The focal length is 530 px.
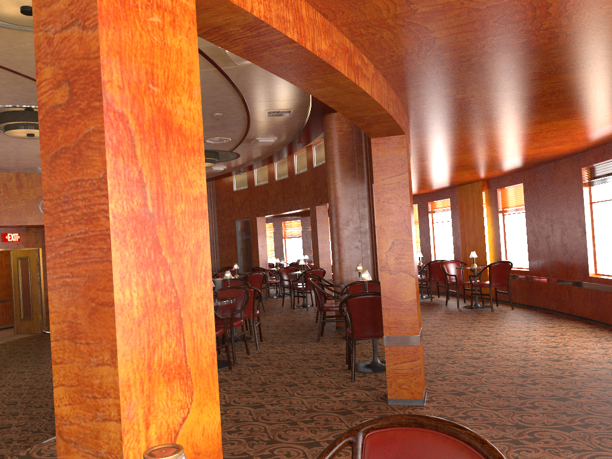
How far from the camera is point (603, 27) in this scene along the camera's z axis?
2.64 m

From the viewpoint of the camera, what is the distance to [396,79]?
3288 millimetres

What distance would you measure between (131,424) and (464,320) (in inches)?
285

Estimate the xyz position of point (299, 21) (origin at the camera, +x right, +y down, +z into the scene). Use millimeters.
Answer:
(-27, -850, 2089)

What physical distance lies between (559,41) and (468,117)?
1669mm

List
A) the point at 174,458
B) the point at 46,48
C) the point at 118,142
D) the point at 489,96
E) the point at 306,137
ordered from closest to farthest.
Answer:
the point at 174,458, the point at 118,142, the point at 46,48, the point at 489,96, the point at 306,137

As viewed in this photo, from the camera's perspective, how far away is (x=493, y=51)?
9.46 ft

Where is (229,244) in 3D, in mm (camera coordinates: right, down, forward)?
(-2081, 199, 14475)

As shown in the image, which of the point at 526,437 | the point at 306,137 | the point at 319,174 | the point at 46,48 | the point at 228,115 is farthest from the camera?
the point at 319,174

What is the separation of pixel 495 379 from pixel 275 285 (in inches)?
381

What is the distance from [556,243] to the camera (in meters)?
7.81

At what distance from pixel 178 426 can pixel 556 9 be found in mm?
2335

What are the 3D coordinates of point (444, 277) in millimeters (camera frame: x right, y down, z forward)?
(2757, 812, 10561)

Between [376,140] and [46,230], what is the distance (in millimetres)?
3056

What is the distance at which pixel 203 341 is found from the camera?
1.48 m

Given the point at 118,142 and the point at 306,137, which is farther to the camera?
the point at 306,137

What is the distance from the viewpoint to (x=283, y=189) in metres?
12.4

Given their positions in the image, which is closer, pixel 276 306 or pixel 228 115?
pixel 228 115

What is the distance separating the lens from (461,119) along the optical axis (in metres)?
4.52

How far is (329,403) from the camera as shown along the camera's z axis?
420 cm

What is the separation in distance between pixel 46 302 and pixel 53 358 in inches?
483

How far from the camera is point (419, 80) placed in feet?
10.9

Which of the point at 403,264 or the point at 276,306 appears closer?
the point at 403,264
